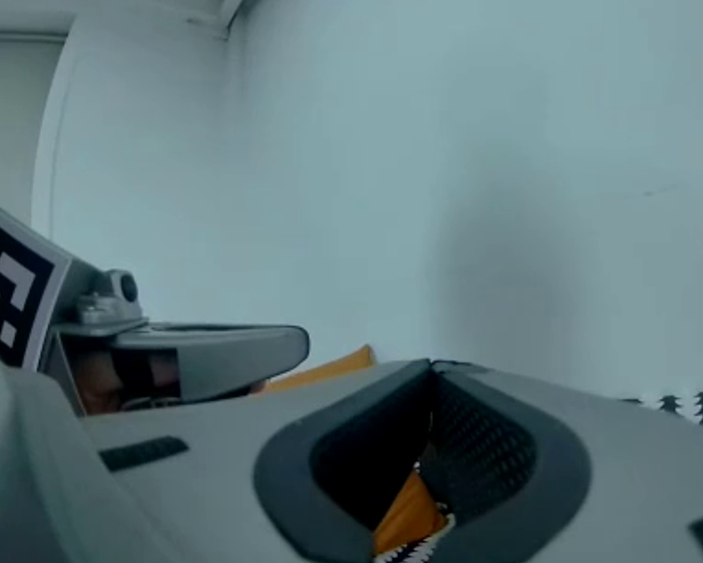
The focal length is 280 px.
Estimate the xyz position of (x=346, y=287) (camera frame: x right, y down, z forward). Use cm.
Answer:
(-1.5, 2.1, 89.3)

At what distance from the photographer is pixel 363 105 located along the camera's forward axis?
0.701 meters

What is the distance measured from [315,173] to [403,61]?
0.472 metres

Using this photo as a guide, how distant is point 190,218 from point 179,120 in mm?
562

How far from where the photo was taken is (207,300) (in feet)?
4.732

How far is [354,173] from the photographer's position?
0.776 metres

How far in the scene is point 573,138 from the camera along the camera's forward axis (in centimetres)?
33.1

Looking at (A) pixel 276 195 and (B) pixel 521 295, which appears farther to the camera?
(A) pixel 276 195

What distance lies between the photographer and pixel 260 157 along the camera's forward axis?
1252 millimetres

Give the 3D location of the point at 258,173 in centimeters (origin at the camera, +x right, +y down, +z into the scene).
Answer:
(-46.1, -49.2, 128.4)

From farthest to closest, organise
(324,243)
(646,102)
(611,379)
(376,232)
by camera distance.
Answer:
(324,243) > (376,232) > (611,379) > (646,102)

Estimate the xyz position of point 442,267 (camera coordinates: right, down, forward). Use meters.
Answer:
(0.203, -0.027, 0.606)

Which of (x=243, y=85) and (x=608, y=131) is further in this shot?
(x=243, y=85)

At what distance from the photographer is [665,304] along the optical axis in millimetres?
274

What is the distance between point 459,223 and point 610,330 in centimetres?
36.5

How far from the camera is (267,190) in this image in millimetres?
1222

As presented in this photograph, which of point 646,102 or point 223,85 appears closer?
point 646,102

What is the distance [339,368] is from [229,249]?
1.040 metres

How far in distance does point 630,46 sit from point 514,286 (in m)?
0.502

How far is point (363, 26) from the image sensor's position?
64.9 centimetres

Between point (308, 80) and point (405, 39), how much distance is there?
478mm

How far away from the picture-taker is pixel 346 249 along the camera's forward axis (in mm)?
857

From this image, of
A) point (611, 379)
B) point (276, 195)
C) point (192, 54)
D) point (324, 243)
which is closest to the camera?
point (611, 379)
